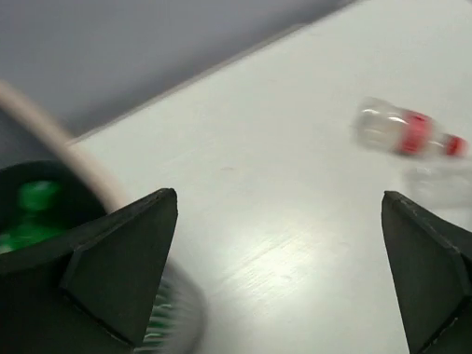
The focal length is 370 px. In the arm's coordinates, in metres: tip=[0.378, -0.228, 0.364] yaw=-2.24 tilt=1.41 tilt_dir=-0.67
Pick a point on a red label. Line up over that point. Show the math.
Red label: at (416, 131)
Spot straight below the gripper: (276, 310)
Offset right in the image ≈ 0.192 m
Offset up in the image ≈ 0.231 m
Image right, in the arm's axes = (cos(yaw), sin(yaw)) = (cos(-2.24), sin(-2.24)) = (-0.620, -0.784)
Image up, in the arm's axes = (-sin(yaw), cos(yaw)) = (0.784, -0.620)
Move = offset right × image right + offset up × image up = 0.192 × (-0.620, -0.784) + 0.231 × (0.784, -0.620) = (0.062, -0.294) m
Goal = tip + move = (0.378, -0.228) + (0.062, -0.294) = (0.440, -0.522) m
Distance to move = √(0.062² + (-0.294)²) = 0.300 m
Lined up to begin with (within 0.02 m)? 0.300 ≥ 0.02, so no
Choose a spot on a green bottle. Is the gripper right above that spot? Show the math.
Green bottle: at (33, 226)
Spot straight below the gripper: (276, 310)
Offset right in the image ≈ -0.226 m
Offset up in the image ≈ 0.047 m
Image right, in the arm's axes = (cos(yaw), sin(yaw)) = (cos(-2.24), sin(-2.24)) = (-0.620, -0.784)
Image up, in the arm's axes = (-sin(yaw), cos(yaw)) = (0.784, -0.620)
Move = offset right × image right + offset up × image up = -0.226 × (-0.620, -0.784) + 0.047 × (0.784, -0.620) = (0.177, 0.148) m
Goal = tip + move = (0.378, -0.228) + (0.177, 0.148) = (0.555, -0.080) m
Distance to move = √(0.177² + 0.148²) = 0.231 m
Lined up (within 0.02 m)? 0.231 ≥ 0.02, so no
